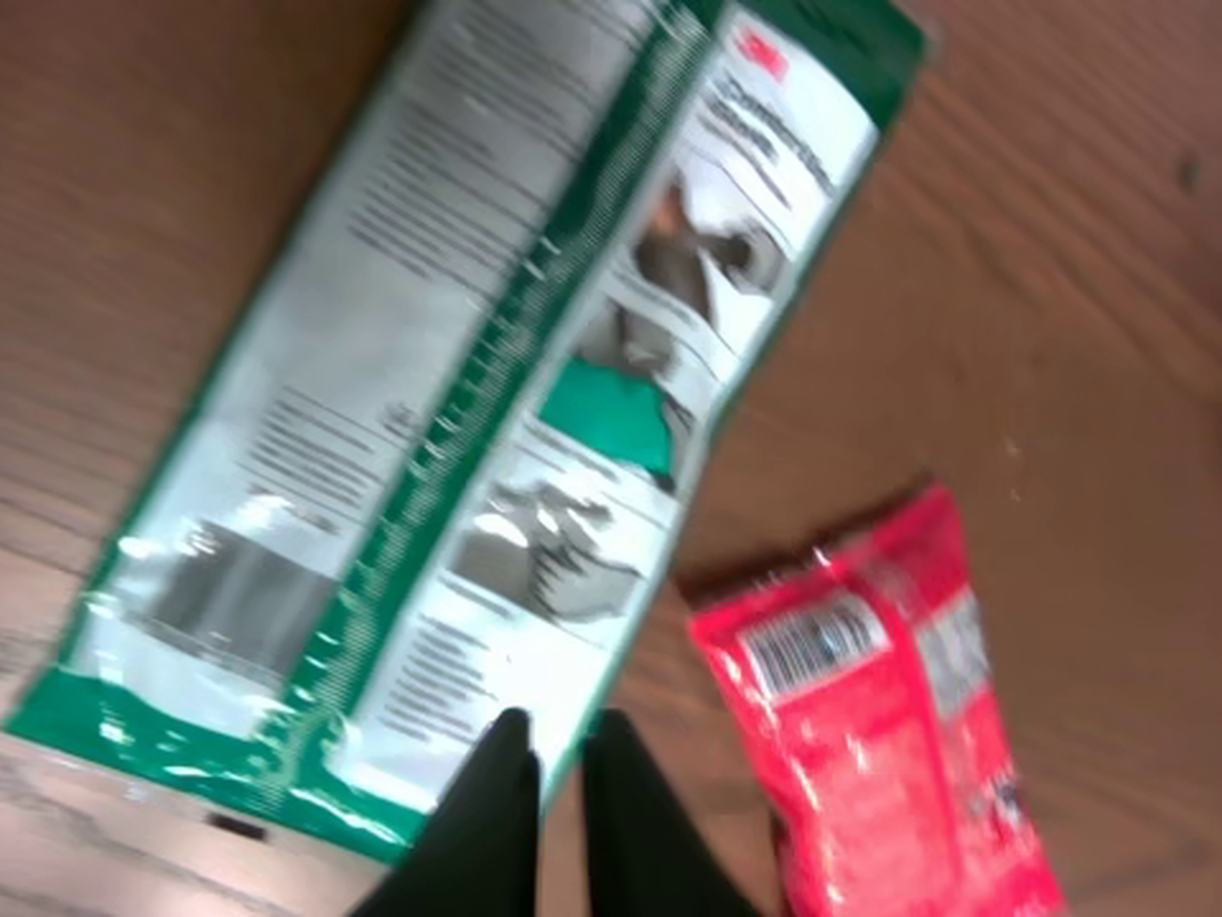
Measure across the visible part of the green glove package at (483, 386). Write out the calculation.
Actual span ≈ 12.8 cm
Edge pixels: (275, 270), (688, 501)
Span in pixels = √((688 - 275)² + (501 - 270)²) = 473 px
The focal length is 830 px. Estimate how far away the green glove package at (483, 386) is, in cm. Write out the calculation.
Depth = focal length · actual span / span in pixels = 830 · 12.8 / 473 = 22.5 cm
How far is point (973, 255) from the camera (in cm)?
29.3
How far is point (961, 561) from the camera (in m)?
0.273
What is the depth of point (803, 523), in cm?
27.7
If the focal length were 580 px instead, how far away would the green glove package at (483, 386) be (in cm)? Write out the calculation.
Depth = focal length · actual span / span in pixels = 580 · 12.8 / 473 = 15.7 cm
